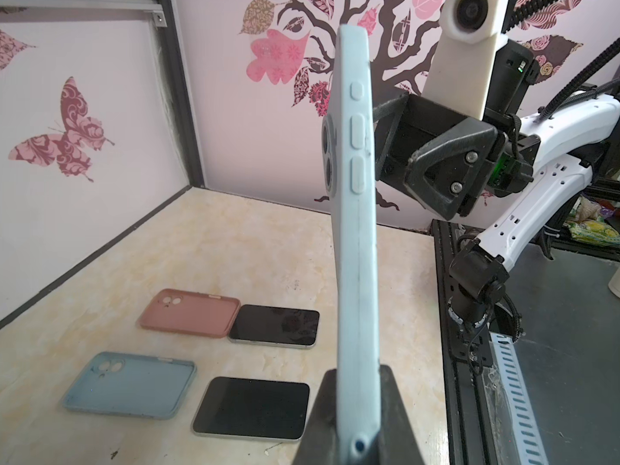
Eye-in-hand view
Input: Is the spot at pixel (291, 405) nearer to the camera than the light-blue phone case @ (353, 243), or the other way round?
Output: It looks like the light-blue phone case @ (353, 243) is nearer.
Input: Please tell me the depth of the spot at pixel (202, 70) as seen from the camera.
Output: Looks like 791 millimetres.
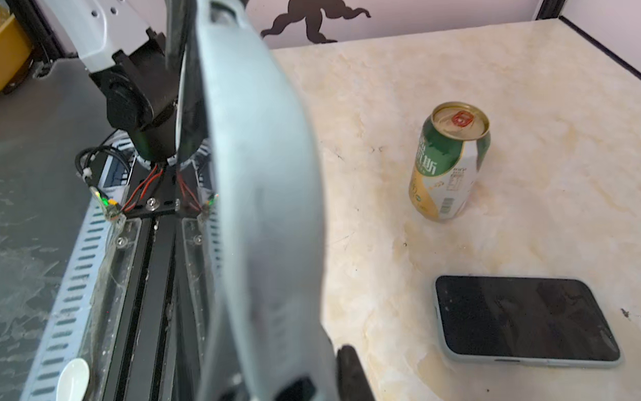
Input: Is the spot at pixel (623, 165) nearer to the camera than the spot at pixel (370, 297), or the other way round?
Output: It looks like the spot at pixel (370, 297) is nearer.
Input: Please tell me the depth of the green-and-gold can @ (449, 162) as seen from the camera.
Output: Looks like 328 millimetres.
